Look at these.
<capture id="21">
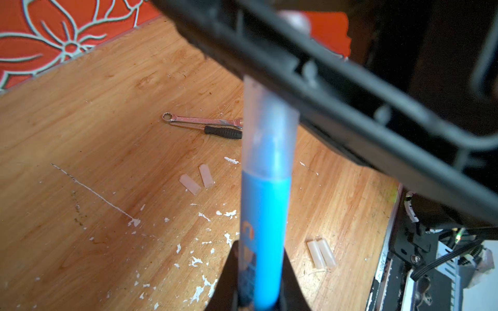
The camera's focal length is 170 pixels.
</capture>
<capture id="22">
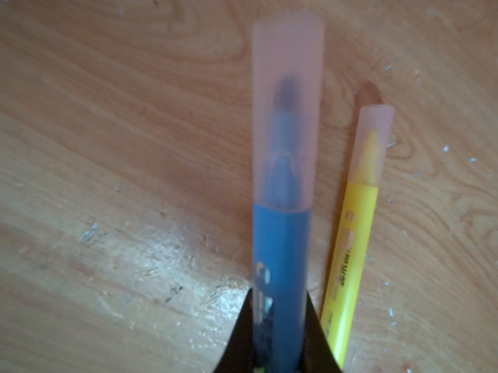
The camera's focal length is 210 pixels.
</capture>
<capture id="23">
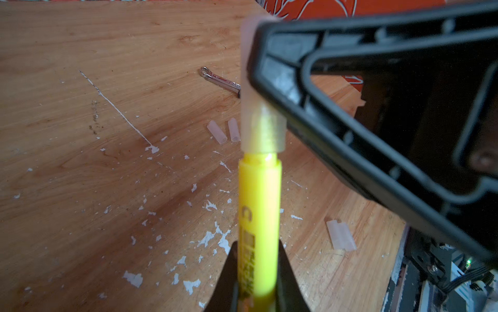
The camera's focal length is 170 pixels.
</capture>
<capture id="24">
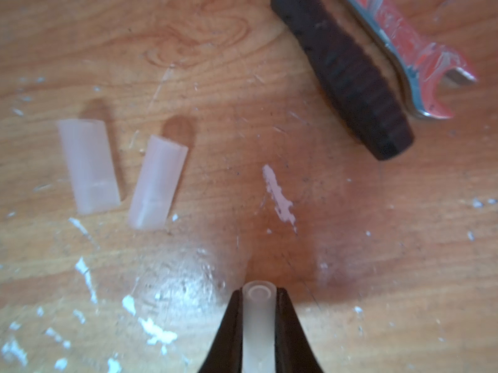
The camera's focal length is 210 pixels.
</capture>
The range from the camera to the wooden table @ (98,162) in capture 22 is 4.2 inches.
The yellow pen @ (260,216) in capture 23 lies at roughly 2.2 inches from the camera.
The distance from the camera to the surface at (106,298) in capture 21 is 8.9 inches.
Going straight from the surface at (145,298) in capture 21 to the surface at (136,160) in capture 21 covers 7.6 inches.
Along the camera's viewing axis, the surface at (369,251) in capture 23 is 10.4 inches out.
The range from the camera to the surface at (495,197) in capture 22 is 4.2 inches.
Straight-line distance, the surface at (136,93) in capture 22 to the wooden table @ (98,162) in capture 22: 1.4 inches.
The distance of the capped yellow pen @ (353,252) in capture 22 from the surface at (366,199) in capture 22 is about 1.0 inches.
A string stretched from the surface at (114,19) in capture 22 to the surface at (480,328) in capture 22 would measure 10.2 inches.
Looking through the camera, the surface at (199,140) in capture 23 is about 10.7 inches away.
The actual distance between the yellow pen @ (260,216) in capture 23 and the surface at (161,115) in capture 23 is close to 10.7 inches.
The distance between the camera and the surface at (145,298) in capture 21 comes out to 9.1 inches.
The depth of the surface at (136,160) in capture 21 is 12.1 inches.
